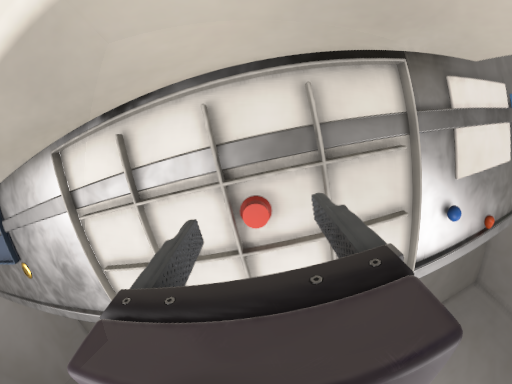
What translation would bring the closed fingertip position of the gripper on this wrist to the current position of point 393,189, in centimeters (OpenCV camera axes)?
(17.5, -2.7, 5.6)

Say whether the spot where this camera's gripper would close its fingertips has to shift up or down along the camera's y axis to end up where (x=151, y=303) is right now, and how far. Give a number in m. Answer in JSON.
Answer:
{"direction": "down", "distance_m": 0.016}

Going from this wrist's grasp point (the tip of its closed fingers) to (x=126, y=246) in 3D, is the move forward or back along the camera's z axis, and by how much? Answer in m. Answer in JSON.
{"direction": "forward", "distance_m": 0.080}

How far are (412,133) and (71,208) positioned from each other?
47.2 cm

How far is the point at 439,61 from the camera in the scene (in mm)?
199

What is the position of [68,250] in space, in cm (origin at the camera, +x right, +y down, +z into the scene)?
(-33.7, 10.5, 28.3)

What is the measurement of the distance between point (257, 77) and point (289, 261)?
0.220 m

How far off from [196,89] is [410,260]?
362 mm

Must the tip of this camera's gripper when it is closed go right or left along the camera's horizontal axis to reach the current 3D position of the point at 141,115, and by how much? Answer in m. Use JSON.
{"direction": "left", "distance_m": 0.132}

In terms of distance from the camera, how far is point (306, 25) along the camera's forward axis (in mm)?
116

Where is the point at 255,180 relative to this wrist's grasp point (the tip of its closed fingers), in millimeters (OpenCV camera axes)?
(0, -36, 54)

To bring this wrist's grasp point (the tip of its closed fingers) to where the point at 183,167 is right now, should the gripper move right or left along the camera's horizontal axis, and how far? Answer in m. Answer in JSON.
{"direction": "left", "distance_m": 0.080}

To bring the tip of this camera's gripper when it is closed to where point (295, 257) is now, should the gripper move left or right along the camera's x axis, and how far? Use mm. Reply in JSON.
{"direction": "right", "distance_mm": 50}

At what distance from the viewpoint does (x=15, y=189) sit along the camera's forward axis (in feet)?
0.831

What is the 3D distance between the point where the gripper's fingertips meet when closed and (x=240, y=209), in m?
0.062

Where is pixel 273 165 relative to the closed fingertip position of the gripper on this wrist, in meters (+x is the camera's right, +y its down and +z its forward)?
(0.019, -0.052, 0.050)

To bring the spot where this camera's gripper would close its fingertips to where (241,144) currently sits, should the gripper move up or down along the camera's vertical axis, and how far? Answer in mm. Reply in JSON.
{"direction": "up", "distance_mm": 74}

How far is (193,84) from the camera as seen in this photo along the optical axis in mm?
220

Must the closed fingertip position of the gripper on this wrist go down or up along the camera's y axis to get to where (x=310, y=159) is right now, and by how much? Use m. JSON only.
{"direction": "up", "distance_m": 0.059}

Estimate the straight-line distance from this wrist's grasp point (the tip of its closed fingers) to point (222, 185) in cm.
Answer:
6.2
